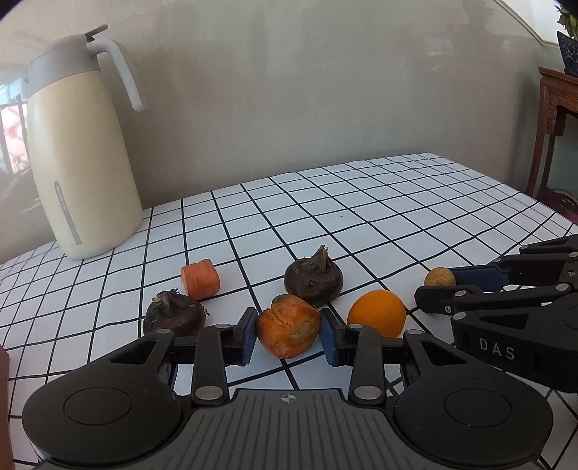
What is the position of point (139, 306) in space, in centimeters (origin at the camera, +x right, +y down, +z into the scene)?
(-12.7, 4.8, 20.1)

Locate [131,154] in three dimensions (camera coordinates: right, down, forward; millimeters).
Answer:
(-243, -147, 348)

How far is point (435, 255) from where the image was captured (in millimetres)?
229

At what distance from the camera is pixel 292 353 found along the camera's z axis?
136 millimetres

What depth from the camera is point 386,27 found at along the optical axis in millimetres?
368

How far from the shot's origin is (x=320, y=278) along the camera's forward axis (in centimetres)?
18.5

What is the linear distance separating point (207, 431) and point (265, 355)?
0.116 meters

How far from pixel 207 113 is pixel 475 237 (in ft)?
1.317

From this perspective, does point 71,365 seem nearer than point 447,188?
Yes

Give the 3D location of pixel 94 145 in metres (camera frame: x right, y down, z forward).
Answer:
(-0.215, -0.115, 0.224)

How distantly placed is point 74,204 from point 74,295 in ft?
0.327

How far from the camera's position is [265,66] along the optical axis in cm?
35.5

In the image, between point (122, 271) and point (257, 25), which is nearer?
point (122, 271)

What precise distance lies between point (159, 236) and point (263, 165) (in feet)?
0.722

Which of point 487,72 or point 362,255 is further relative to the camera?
point 487,72

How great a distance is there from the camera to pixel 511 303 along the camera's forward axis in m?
0.094

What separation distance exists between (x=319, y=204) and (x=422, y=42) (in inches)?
18.72

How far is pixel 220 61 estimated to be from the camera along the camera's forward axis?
0.327 metres

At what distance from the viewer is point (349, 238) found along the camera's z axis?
0.864 ft

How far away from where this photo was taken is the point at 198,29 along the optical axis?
11.28 inches

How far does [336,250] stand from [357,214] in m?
0.077

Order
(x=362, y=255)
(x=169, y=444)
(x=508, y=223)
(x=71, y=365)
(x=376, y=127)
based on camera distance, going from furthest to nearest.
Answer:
(x=376, y=127), (x=508, y=223), (x=362, y=255), (x=71, y=365), (x=169, y=444)

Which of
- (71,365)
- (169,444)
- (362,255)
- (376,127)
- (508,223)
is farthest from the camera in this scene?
(376,127)
